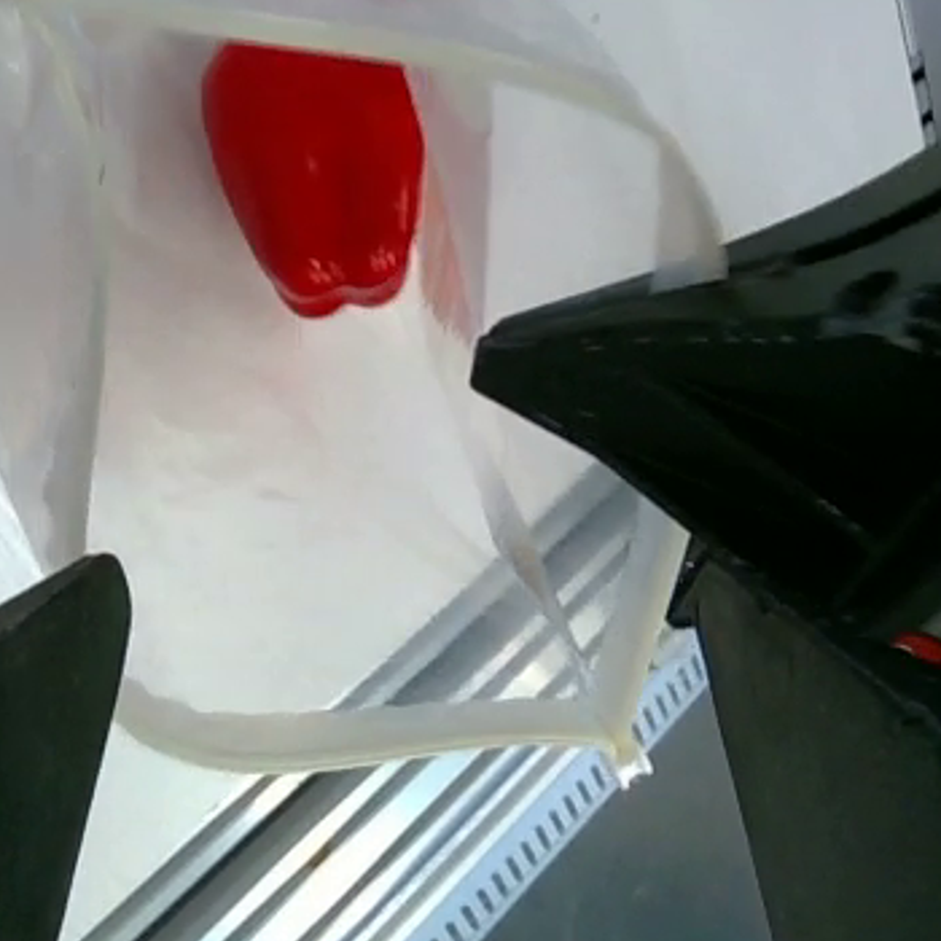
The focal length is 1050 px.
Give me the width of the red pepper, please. 6.5 cm.
